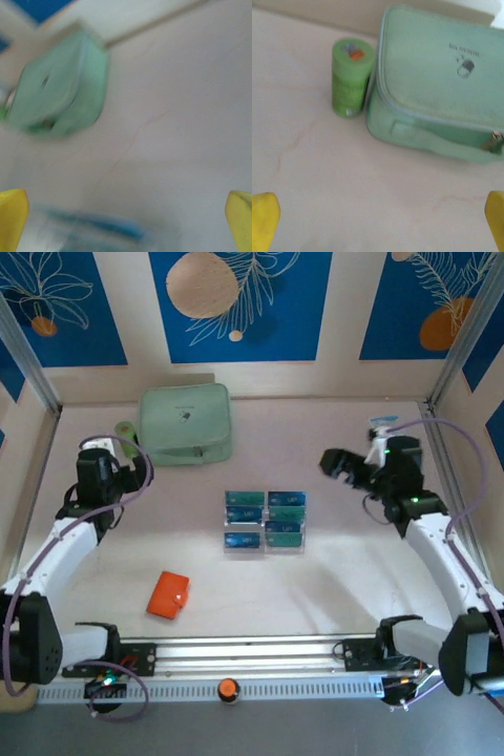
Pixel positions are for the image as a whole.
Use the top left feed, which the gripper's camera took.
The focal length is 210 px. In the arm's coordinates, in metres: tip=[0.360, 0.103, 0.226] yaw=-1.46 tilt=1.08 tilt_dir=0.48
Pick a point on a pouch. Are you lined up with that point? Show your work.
Pouch: at (57, 89)
Spot straight below the gripper: (224, 224)
Gap right in the picture ≈ -0.257 m
Gap up in the picture ≈ 0.258 m
Picture right, in the arm's axes = (cos(yaw), sin(yaw)) = (cos(-1.46), sin(-1.46)) = (0.111, -0.994)
Picture up, in the arm's axes = (-sin(yaw), cos(yaw)) = (0.994, 0.111)
Move = gap right × picture right + gap up × picture up = -0.257 × (0.111, -0.994) + 0.258 × (0.994, 0.111) = (0.228, 0.284) m
Target = tip + move = (0.360, 0.103) + (0.228, 0.284) = (0.588, 0.387) m
Distance to move = √(0.228² + 0.284²) = 0.364 m
Lined up (within 0.02 m)? 0.364 ≥ 0.02, so no
